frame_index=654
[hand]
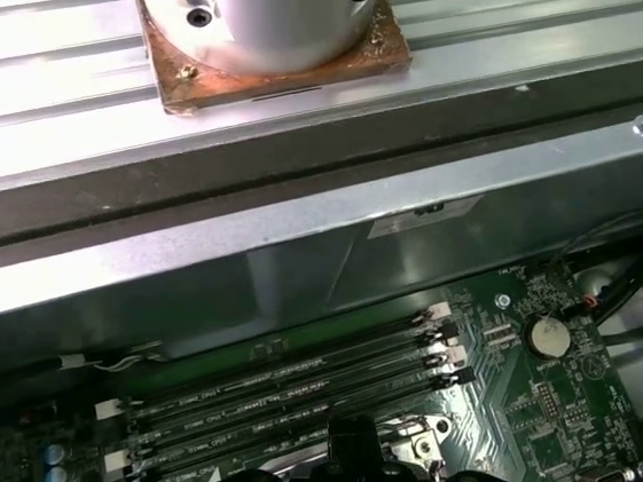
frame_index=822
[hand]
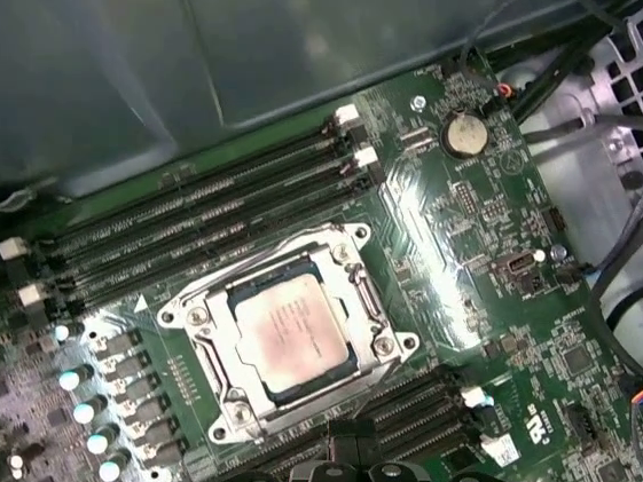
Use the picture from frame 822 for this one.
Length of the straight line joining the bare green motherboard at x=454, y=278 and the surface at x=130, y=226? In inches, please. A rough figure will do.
6 inches

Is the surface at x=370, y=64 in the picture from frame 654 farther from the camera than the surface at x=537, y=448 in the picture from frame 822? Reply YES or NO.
YES

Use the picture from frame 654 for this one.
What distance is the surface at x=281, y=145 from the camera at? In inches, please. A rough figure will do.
3 inches

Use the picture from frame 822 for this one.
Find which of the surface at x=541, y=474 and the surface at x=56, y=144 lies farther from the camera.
The surface at x=541, y=474

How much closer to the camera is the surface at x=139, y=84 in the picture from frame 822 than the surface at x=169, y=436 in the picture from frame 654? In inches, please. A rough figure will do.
2 inches

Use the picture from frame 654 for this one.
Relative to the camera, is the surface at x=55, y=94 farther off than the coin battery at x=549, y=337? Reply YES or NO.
YES

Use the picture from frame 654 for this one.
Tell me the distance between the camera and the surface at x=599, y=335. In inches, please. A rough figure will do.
9 inches

